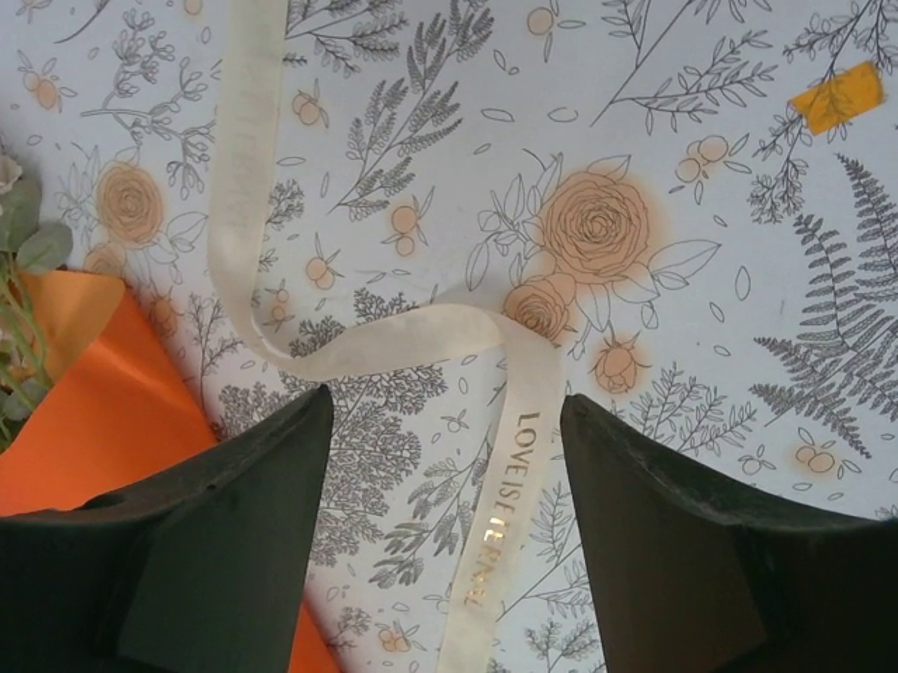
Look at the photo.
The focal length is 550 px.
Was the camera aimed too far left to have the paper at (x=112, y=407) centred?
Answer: No
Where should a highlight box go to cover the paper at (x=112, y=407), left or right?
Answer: Left
